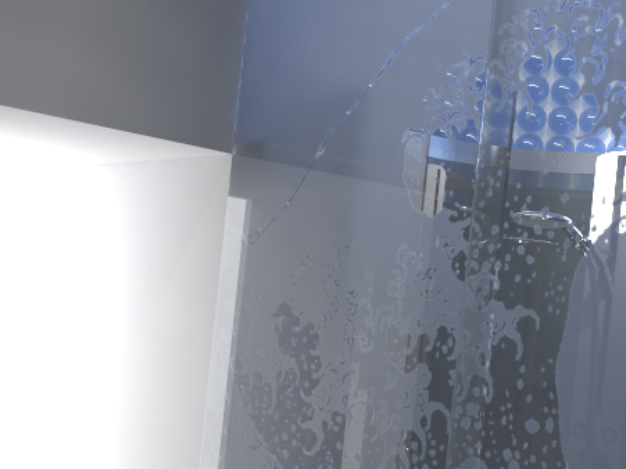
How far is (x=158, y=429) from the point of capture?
3996 mm

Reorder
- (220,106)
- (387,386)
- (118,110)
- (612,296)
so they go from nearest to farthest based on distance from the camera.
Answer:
(612,296), (387,386), (118,110), (220,106)

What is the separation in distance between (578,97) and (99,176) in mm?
2128

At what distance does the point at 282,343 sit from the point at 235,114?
782 millimetres

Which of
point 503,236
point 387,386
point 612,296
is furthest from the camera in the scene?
point 387,386

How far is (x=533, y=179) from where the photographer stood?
292 centimetres

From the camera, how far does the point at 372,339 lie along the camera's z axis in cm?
328

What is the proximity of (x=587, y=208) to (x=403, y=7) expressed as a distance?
862 millimetres

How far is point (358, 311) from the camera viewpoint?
10.9 ft

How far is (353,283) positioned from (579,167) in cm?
77

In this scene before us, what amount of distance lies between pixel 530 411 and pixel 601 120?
0.67 meters

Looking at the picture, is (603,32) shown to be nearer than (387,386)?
Yes

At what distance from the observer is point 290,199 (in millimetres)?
3602

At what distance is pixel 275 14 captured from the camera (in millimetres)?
3766

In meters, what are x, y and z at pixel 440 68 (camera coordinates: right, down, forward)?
(0.32, -0.42, 3.22)

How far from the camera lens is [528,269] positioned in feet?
9.49

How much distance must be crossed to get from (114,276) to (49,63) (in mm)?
1098

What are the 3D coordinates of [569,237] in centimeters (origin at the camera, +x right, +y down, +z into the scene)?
(57, 1, 282)

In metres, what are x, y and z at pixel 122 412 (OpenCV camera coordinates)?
(-0.65, 0.61, 4.17)

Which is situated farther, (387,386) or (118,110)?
(118,110)

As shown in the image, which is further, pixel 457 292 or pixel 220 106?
pixel 220 106

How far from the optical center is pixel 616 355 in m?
2.69

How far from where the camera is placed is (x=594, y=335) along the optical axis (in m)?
2.73
